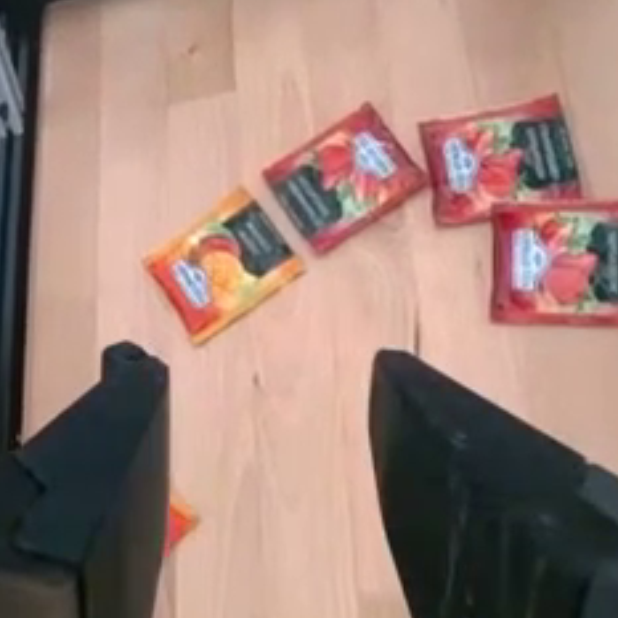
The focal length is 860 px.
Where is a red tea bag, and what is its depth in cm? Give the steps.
Position in the image: (571, 247)
Opposite edges: (572, 202), (572, 324)
Apparent size = 324 - 202 = 122 px
True size ~ 6.5 cm
Depth = focal length * true size / apparent size = 860 * 6.5 / 122 = 45.8 cm
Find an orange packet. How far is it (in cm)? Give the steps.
Position in the image: (224, 266)
Opposite edges: (171, 303), (273, 227)
Apparent size = sqrt((273 - 171)**2 + (303 - 227)**2) = 127 px
True size ~ 7.4 cm
Depth = focal length * true size / apparent size = 860 * 7.4 / 127 = 50.1 cm
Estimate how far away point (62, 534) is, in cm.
6.4
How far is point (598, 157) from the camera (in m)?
0.456
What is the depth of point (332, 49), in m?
0.535
